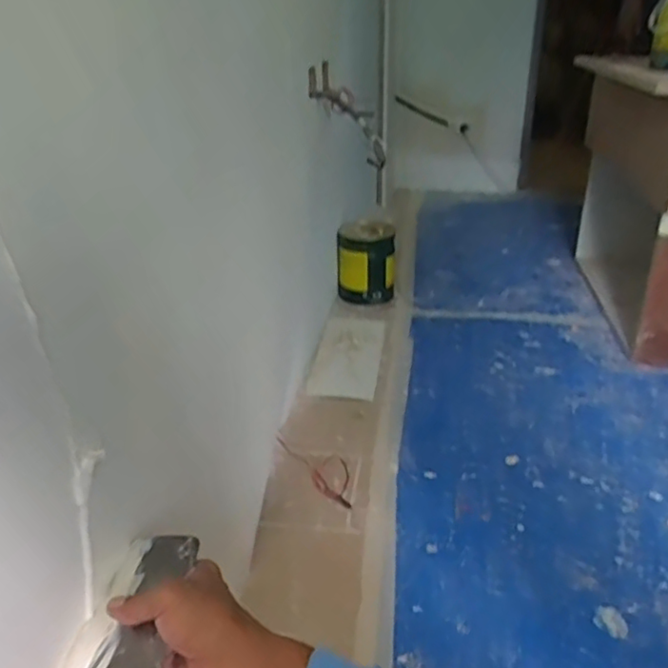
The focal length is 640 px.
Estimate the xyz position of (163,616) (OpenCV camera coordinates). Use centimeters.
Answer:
(-12.0, 19.8, 44.7)

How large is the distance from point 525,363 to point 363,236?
0.610 m

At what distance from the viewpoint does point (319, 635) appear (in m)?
0.862

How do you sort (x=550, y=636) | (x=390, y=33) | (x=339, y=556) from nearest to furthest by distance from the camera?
(x=550, y=636), (x=339, y=556), (x=390, y=33)

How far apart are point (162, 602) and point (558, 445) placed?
0.979 metres

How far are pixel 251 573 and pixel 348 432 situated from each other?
0.398 m

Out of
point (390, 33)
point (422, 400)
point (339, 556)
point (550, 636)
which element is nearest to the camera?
point (550, 636)

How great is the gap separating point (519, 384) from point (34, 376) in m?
1.216

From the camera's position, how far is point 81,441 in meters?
0.471

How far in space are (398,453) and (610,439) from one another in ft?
1.393

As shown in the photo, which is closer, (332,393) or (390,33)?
(332,393)

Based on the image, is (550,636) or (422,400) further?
(422,400)

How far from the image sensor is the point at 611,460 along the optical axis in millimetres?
1197

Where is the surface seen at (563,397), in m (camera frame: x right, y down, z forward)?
(0.501, 0.138, 1.387)

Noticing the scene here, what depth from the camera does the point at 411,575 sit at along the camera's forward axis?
3.147 ft

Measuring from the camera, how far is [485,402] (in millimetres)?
1387

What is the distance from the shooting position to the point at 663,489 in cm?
113.6

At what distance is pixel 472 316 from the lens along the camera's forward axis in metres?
1.839

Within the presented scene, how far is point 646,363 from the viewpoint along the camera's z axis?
61.51 inches

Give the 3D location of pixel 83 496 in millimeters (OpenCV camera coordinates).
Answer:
(-187, 121, 475)

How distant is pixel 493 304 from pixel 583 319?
25.9 cm

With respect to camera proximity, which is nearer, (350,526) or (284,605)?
(284,605)

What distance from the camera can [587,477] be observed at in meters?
1.173
